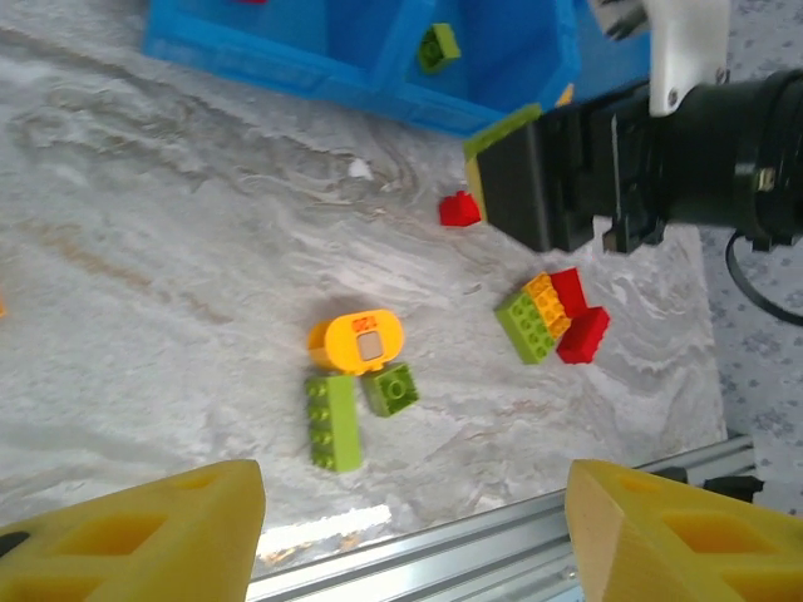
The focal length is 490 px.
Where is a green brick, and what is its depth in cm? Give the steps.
Pixel: (520, 319)
Edge pixels: (508, 297), (543, 359)
Size in pixels = sqrt((543 - 508)^2 + (359 - 297)^2) = 71 px
Real size: about 6.7 cm
Distance = focal length * real size / size in pixels = 490 * 6.7 / 71 = 46.2 cm
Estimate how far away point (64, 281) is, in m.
0.278
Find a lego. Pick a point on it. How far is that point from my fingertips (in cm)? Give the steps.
Where the fingertips would meet: pixel (414, 486), depth: about 9.3 cm
Lego: pixel (330, 394), depth: about 32.7 cm
Ahead = object depth - fingertip depth = 32.7 - 9.3 = 23.4 cm
Right of the fingertips: about -5.2 cm
Down from the fingertips: about 2.6 cm
Distance = sqrt(ahead^2 + right^2 + down^2) = sqrt(23.4^2 + (-5.2)^2 + 2.6^2) = 24.1 cm
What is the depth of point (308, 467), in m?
0.344
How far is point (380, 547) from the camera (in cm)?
36.6
